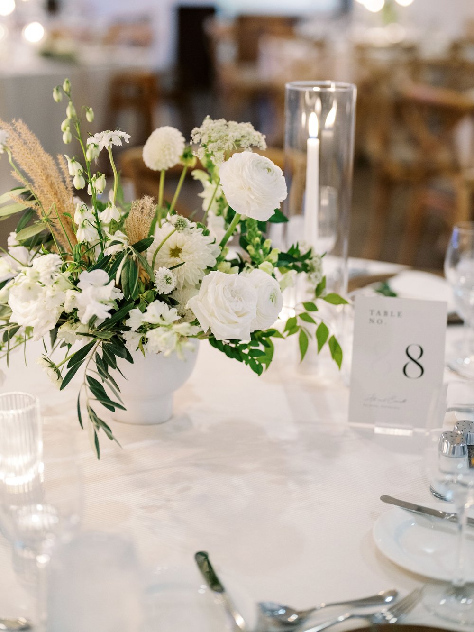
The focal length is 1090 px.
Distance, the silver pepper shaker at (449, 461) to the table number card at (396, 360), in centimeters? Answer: 28.6 cm
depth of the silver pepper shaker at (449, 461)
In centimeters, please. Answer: 121.4 cm
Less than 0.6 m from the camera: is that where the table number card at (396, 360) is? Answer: no
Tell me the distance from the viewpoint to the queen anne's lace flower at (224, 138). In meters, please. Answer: 1.364 m
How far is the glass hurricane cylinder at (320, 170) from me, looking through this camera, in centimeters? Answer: 168.7 cm
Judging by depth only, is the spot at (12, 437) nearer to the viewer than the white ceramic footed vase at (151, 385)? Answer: yes
